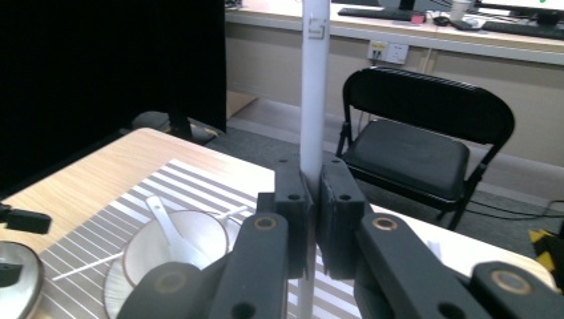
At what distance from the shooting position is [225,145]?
6.028ft

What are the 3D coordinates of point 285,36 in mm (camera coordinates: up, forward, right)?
(646, 1524, 21)

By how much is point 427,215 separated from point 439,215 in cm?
5.0

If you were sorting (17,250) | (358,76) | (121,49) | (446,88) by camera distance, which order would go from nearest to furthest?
1. (17,250)
2. (446,88)
3. (358,76)
4. (121,49)

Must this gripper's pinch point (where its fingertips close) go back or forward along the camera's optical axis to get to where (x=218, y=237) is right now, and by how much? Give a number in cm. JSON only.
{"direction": "forward", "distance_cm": 24.2}

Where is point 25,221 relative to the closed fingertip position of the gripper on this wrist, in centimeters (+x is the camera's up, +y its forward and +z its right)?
(-6.6, 22.0, -30.5)

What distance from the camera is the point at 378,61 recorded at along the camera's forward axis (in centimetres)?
136.0

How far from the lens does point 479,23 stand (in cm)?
125.5

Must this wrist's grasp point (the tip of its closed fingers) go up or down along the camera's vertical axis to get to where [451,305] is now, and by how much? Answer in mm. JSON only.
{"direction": "down", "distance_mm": 18}

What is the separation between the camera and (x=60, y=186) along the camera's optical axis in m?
0.52

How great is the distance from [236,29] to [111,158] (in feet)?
4.23

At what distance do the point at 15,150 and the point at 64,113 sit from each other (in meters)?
0.25

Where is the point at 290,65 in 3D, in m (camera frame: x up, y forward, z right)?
(0.517, 1.609, 0.052)

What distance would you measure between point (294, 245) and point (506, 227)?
1.63 m

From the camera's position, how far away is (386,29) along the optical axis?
1281 millimetres

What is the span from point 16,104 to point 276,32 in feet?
3.94

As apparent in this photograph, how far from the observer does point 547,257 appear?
1.16 m

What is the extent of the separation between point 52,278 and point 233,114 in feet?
6.14

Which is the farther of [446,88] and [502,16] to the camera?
[502,16]

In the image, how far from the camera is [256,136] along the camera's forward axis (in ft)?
6.36

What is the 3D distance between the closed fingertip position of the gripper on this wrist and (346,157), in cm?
92.0

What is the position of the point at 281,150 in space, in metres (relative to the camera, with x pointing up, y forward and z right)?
(0.048, 1.792, 0.000)

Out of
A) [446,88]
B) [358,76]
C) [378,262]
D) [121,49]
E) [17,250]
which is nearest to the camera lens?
[378,262]

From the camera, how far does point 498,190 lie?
4.928 ft

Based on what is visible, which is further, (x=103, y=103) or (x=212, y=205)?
(x=103, y=103)

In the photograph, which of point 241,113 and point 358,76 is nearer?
point 358,76

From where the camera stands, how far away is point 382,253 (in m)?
0.06
